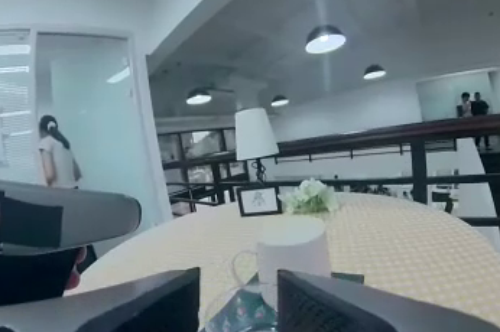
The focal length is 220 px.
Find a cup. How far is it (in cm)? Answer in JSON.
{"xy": [255, 329], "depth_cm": 18.9}
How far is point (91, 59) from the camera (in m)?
1.729
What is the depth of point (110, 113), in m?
1.878
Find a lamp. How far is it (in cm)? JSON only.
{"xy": [257, 145], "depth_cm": 74.0}
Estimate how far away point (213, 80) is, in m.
4.961
